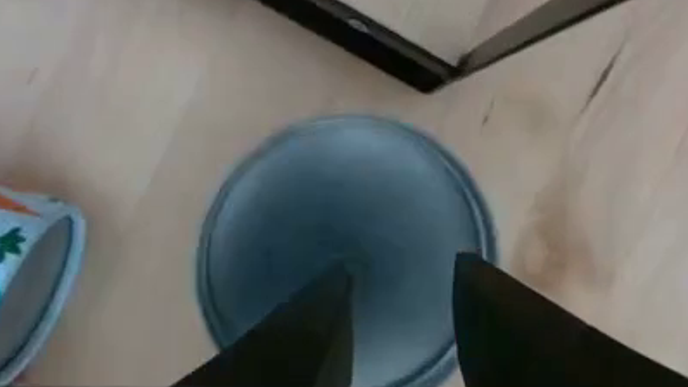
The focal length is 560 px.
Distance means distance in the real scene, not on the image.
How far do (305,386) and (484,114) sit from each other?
0.200 metres

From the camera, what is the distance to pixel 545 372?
0.215ft

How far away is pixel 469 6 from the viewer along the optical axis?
19.3cm

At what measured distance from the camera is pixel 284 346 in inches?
2.69

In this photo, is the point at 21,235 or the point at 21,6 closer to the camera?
the point at 21,235

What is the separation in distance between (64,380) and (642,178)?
0.853ft

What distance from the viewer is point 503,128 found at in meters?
0.242

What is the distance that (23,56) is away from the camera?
0.216 metres

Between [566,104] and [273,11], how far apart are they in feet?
0.437

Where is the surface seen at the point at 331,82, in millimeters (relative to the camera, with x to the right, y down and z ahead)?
(-5, -46, 231)

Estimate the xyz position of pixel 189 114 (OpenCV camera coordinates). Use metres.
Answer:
(-0.062, -0.032, 0.225)

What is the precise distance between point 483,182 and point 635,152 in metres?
0.074

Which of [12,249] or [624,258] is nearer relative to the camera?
[12,249]

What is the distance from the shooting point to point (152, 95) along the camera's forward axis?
22.3 centimetres

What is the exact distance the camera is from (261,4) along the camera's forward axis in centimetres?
22.7

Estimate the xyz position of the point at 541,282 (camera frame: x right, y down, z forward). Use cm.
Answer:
(8.7, 3.9, 24.7)

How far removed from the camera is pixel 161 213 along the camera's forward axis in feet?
0.738

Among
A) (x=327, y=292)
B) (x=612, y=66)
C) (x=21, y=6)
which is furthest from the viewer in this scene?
(x=612, y=66)

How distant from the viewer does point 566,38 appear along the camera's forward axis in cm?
24.4

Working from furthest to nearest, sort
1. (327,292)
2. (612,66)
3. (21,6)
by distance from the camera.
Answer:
(612,66), (21,6), (327,292)

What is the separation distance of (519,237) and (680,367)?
10.0 centimetres

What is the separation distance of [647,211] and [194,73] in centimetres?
20.8

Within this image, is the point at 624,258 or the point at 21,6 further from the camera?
the point at 624,258
